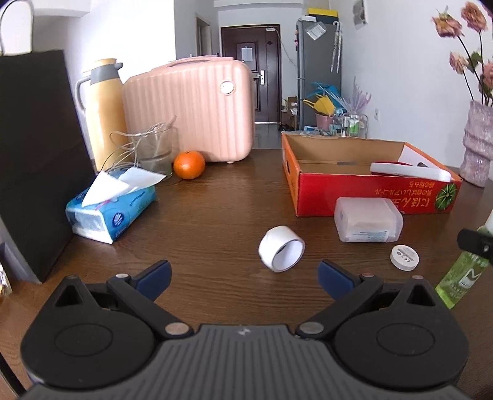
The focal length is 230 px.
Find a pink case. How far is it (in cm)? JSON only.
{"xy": [208, 92], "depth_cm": 42.7}
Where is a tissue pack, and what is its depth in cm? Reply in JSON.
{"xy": [103, 221], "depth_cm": 26.8}
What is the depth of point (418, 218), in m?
0.307
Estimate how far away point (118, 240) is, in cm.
29.6
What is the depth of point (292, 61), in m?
3.771
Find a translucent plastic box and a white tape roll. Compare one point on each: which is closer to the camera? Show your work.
Translucent plastic box: pixel (362, 218), depth ≈ 25.8 cm
White tape roll: pixel (279, 241), depth ≈ 22.3 cm
Depths: 22.3 < 25.8
Closer to the camera: white tape roll
